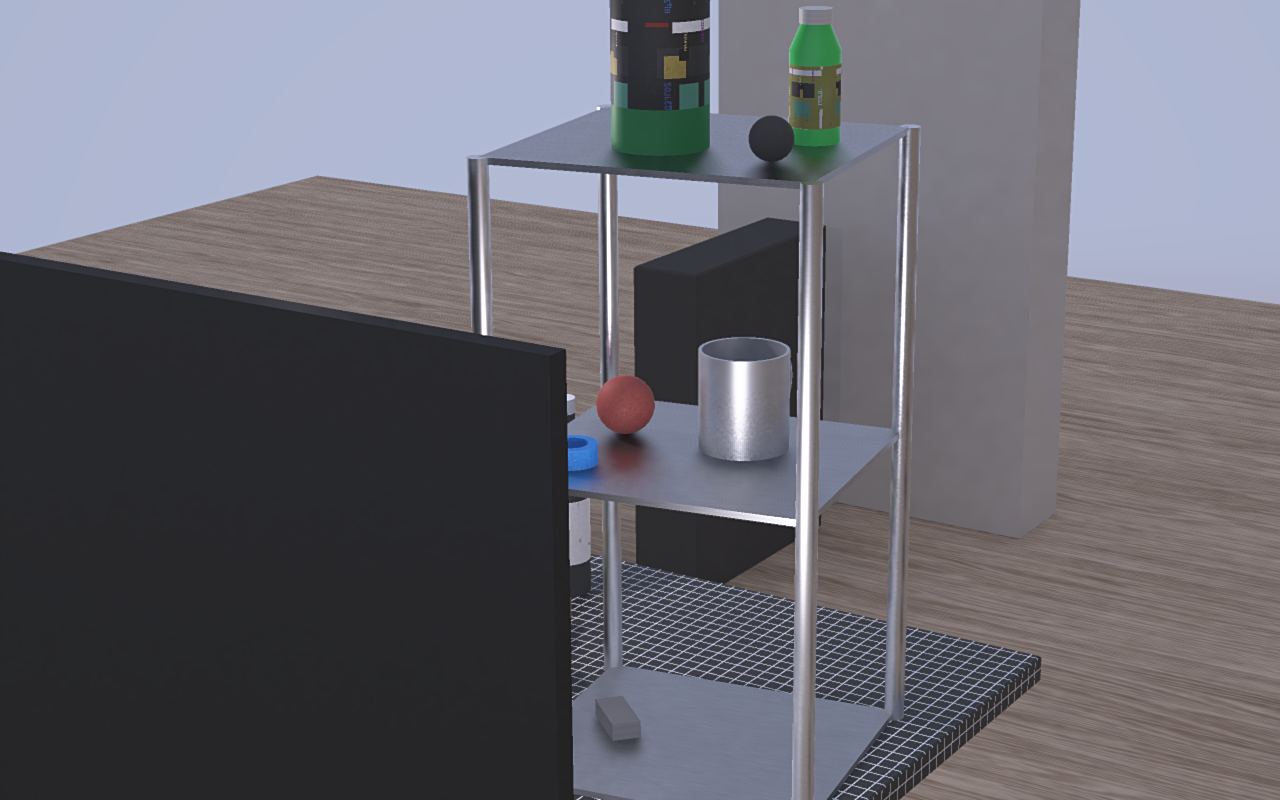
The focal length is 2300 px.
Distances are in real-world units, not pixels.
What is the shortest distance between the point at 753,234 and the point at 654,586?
2.04m

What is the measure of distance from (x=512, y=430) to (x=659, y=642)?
0.94 m

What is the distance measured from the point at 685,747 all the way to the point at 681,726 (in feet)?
0.16

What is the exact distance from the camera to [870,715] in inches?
90.75

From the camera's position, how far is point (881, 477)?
4.95 meters

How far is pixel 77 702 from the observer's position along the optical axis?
6.346 ft

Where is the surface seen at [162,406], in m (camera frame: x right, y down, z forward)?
(-0.371, 0.005, 1.787)

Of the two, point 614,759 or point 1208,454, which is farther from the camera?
point 1208,454

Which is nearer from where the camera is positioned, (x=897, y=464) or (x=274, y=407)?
(x=274, y=407)

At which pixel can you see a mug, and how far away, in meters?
(744, 398), 2.124 meters

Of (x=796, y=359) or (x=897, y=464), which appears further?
(x=796, y=359)

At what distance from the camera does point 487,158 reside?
201.0 centimetres

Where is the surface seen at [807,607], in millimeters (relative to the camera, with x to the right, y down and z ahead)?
(145, 180, 1997)

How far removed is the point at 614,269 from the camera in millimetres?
2299

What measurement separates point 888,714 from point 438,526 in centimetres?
79.0

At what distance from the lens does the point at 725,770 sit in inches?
86.18

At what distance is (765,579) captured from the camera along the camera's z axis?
4.60 m

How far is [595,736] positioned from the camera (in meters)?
2.26

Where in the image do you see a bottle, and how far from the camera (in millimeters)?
[815,79], 2033 millimeters
